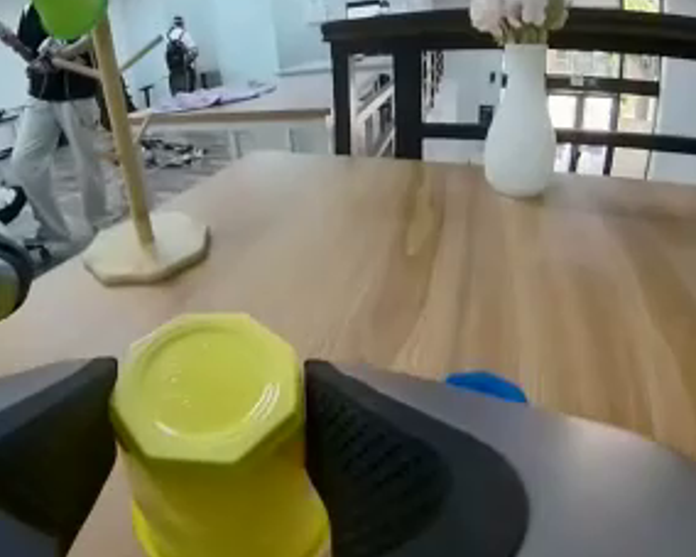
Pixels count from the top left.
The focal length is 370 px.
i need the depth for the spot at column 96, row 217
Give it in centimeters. about 183.5 cm
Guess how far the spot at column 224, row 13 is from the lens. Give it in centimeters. about 441.5 cm
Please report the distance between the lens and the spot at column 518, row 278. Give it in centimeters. about 37.7 cm
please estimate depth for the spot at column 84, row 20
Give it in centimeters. about 21.0 cm
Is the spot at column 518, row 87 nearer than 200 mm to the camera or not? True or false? false
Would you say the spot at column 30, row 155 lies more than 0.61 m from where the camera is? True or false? true
